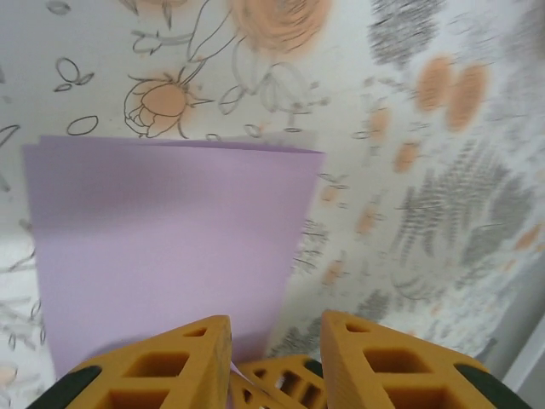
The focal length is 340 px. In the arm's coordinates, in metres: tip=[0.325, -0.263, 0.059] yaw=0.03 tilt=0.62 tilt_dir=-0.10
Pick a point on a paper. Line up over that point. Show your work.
Paper: pixel (159, 238)
Going straight down, the gripper lands at: (199, 244)
Offset right in the picture ≈ -0.014 m
Offset up in the picture ≈ 0.008 m
Picture right, in the arm's axes = (cos(yaw), sin(yaw)) = (cos(0.03), sin(0.03)) = (1.000, 0.030)
Picture up, in the arm's axes = (-sin(yaw), cos(yaw)) = (-0.030, 1.000)
Move = offset right * picture right + offset up * picture up = -0.014 * (1.000, 0.030) + 0.008 * (-0.030, 1.000) = (-0.014, 0.008) m
Target = tip + move = (0.325, -0.263) + (-0.014, 0.008) = (0.311, -0.255) m
Length of the move = sqrt((-0.014)^2 + 0.008^2) = 0.016 m
Lined up before moving (within 0.02 m)? 0.016 < 0.02, so yes
